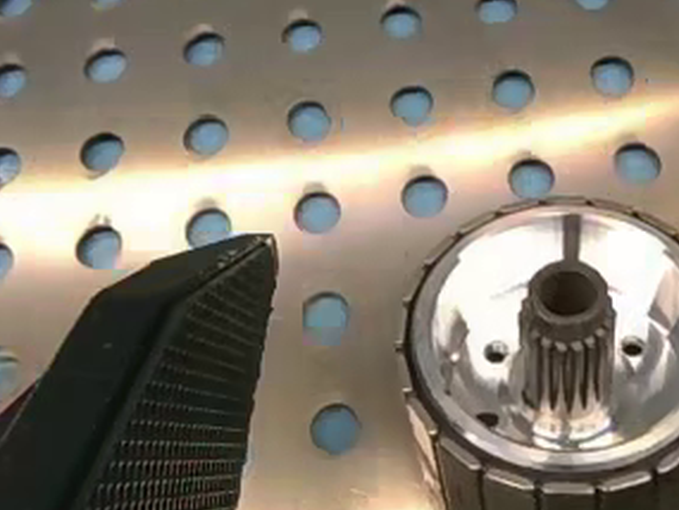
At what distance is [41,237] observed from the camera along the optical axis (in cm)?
18.0

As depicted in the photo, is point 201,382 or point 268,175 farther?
point 268,175

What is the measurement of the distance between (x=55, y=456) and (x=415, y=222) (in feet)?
0.353

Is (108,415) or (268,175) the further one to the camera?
(268,175)

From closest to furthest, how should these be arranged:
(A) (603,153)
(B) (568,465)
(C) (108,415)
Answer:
1. (C) (108,415)
2. (B) (568,465)
3. (A) (603,153)

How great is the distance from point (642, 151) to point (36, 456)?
0.428 ft

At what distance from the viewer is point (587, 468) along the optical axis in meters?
0.117

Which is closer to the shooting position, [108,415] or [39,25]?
[108,415]

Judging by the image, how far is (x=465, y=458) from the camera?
121 mm

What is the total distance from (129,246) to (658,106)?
100 mm

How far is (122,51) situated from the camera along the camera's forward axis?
0.192 metres

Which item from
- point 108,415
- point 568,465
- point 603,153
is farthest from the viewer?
point 603,153

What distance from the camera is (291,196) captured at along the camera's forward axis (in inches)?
6.89

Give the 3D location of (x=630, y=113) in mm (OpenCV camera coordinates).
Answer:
(54, -26, 170)

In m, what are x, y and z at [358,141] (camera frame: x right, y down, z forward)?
(0.004, -0.021, 0.176)

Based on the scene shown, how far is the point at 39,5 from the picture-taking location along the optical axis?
20.0 centimetres

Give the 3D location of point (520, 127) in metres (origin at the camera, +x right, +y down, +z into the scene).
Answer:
(0.034, -0.024, 0.172)

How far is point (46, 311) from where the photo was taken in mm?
176

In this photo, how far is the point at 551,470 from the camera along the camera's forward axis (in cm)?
11.7

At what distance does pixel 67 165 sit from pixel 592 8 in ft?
0.347

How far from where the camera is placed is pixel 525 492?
11.8cm

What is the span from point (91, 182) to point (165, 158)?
0.56 inches
